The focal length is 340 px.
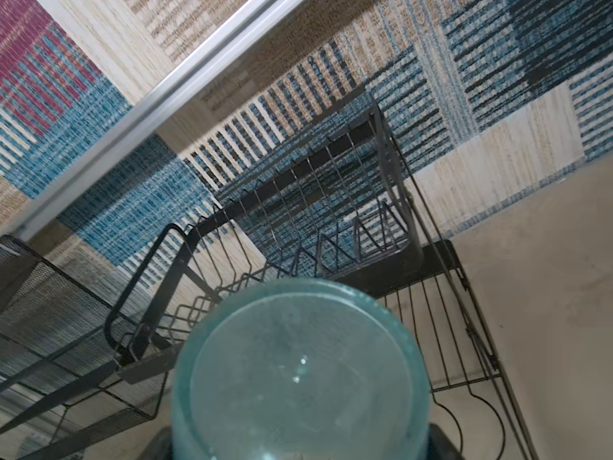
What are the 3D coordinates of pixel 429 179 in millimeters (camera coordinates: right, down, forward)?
(179, -67, 519)

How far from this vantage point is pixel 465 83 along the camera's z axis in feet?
1.514

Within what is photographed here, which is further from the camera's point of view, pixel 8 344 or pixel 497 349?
pixel 8 344

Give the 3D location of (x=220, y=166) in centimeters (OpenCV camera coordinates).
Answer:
(-12.4, -8.3, 49.6)

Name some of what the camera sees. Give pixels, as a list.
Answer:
- teal cup (300, 402)

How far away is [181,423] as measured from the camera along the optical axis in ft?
0.247

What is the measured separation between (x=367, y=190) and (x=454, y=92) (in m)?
0.161

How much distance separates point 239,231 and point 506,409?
404mm

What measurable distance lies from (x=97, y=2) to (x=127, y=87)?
8.2cm

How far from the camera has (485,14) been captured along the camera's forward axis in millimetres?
425

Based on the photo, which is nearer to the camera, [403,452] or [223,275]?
[403,452]

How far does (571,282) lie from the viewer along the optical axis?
0.378 metres

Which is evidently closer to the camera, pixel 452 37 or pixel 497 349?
pixel 497 349

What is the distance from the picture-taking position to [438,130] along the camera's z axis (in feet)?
1.602

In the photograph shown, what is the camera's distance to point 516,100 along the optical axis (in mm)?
471

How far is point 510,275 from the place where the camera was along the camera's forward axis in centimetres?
42.8

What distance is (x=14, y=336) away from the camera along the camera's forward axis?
0.615 metres

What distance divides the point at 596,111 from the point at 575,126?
2.6cm
